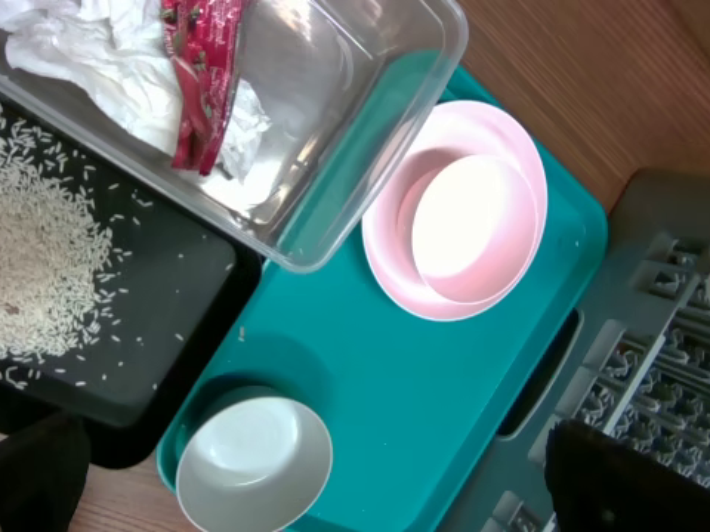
Between the cup located at (253, 470) and the red wrapper located at (204, 21), the end effector is closest to the red wrapper.
To line the gripper up with the white napkin located at (86, 43), it needs to move 135 millimetres to the left.
With respect to the gripper tips, the lateral displacement of the bowl located at (474, 244) is 140 millimetres to the right.
